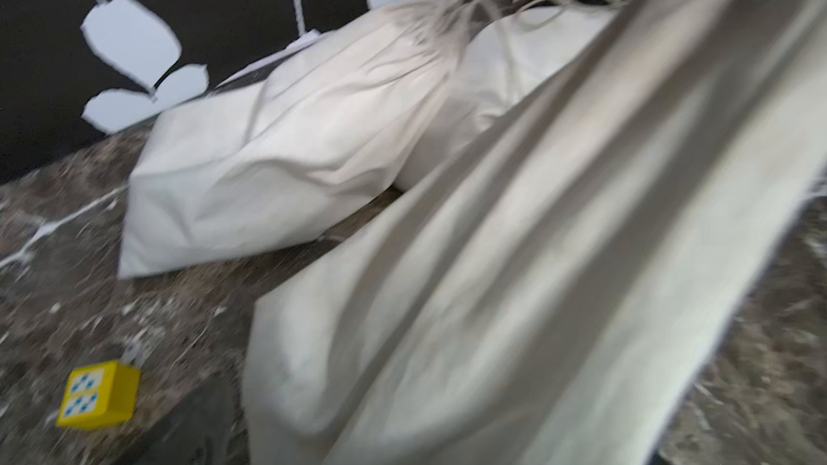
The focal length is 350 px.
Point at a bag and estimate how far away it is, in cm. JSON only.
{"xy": [261, 161], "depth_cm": 21.7}
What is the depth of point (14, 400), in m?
0.24
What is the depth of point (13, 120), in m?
0.36
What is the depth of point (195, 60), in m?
0.44
